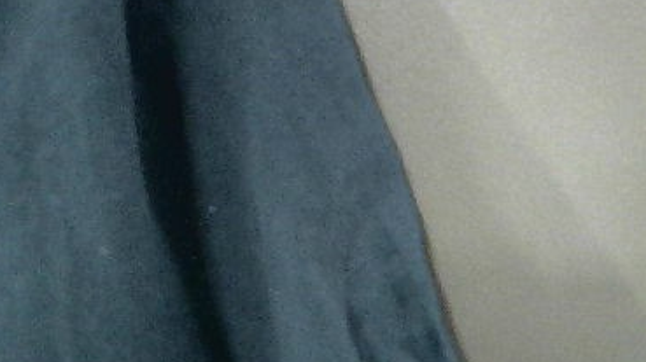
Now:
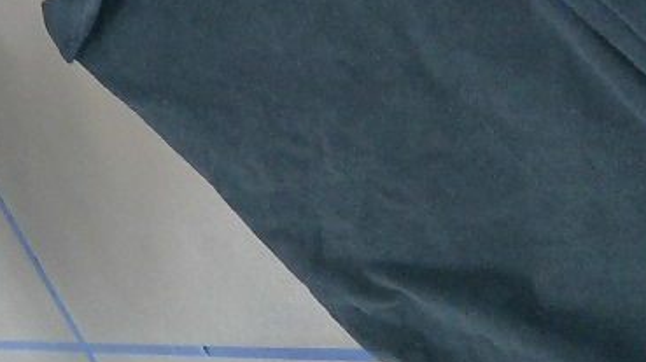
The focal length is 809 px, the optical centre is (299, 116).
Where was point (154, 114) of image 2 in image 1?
out of view
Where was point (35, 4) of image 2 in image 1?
out of view
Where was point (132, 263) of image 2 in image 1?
out of view
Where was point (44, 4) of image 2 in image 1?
out of view
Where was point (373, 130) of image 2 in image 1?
out of view
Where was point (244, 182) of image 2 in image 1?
out of view
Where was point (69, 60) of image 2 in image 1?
out of view
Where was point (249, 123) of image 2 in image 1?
out of view
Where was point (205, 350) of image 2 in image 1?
out of view
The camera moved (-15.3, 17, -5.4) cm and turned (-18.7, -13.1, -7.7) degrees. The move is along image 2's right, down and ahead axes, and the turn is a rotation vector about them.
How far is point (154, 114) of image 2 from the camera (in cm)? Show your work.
Match in image 1: out of view, so can't triangulate
Estimated depth ≈ 51.6 cm
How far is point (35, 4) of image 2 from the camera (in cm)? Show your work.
Match in image 1: out of view, so can't triangulate
Estimated depth ≈ 54.5 cm
